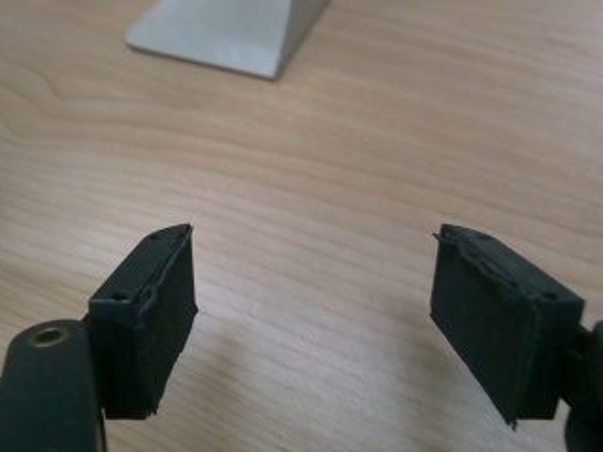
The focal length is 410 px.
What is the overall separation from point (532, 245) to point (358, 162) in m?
0.062

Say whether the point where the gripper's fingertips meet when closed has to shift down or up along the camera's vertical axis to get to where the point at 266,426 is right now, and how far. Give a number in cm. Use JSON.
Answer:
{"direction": "down", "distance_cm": 4.6}

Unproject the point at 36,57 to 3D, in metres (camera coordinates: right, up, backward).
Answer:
(-0.129, 0.083, -0.192)

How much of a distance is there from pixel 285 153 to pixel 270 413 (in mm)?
89

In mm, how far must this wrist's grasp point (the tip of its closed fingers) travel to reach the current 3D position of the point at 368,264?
25

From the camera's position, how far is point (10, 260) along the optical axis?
0.134 meters

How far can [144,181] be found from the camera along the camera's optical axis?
0.149 meters

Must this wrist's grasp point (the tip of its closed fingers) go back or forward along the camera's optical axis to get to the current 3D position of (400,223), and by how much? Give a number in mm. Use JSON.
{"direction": "forward", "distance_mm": 23}

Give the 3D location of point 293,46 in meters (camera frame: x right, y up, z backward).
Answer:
(-0.004, 0.080, -0.181)

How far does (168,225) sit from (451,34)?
14.8 centimetres

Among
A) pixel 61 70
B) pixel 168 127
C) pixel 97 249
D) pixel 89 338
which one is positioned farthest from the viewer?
pixel 61 70

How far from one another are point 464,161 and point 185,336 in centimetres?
11.3

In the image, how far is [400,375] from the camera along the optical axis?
0.367ft

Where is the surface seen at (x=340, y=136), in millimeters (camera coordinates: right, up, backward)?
(15, 34, -157)

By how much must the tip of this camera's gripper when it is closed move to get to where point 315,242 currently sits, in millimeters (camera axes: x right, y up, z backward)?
(2, 1, -21)

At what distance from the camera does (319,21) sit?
195 mm

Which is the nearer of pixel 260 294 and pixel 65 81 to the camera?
pixel 260 294

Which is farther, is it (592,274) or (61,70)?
(61,70)

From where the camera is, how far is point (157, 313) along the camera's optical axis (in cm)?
7.1

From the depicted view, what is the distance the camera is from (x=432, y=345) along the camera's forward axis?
0.115 m

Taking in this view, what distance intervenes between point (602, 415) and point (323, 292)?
0.074 meters

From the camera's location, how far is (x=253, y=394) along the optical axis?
111 mm

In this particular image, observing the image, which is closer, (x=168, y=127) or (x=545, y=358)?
(x=545, y=358)

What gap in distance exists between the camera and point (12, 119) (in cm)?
17.0

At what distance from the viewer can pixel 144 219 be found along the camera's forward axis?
0.462ft

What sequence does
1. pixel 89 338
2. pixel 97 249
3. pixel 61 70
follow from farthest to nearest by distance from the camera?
pixel 61 70, pixel 97 249, pixel 89 338
